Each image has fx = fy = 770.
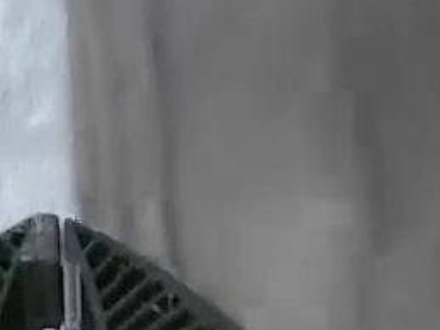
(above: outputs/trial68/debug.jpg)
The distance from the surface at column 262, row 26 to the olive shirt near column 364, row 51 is 28 mm.
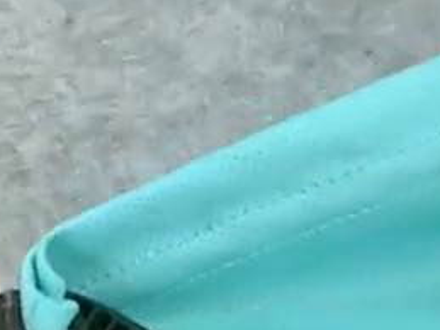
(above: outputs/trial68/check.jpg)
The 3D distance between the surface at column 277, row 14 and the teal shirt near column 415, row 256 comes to 55 mm.
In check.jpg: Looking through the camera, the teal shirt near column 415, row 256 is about 149 mm away.
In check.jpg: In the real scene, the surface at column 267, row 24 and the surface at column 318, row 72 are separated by 15 mm, point to point.
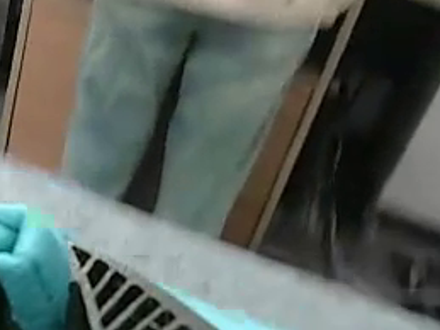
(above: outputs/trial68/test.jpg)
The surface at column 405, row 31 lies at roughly 1673 mm from the camera.
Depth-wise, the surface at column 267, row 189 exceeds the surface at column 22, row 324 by 1376 mm.
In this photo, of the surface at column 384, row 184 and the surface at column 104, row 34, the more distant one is the surface at column 384, row 184.
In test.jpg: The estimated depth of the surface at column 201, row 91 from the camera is 1074 mm.
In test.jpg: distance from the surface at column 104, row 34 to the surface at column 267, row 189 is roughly 550 mm
